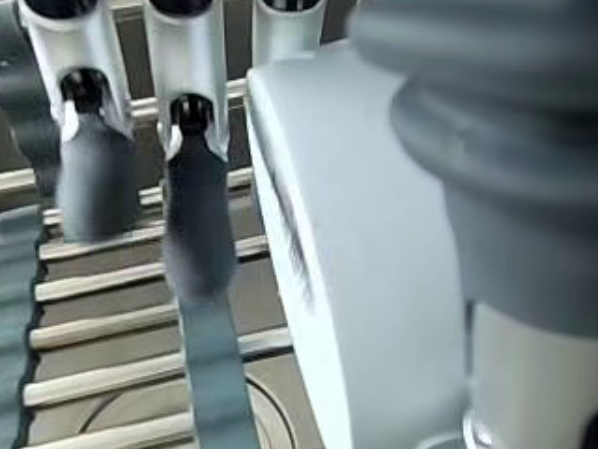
Q: what is distance of the surface at (298, 182) to the camera
In cm, please. Round it. Digits only.
A: 9
Q: what is distance of the surface at (593, 362) to the camera
In cm, please. Round it. Digits only.
A: 6
Q: what is distance of the surface at (425, 221) to the camera
In cm, please. Round it. Digits only.
A: 9
Q: what is distance of the surface at (529, 322) to the camera
In cm, please. Round it. Digits only.
A: 6
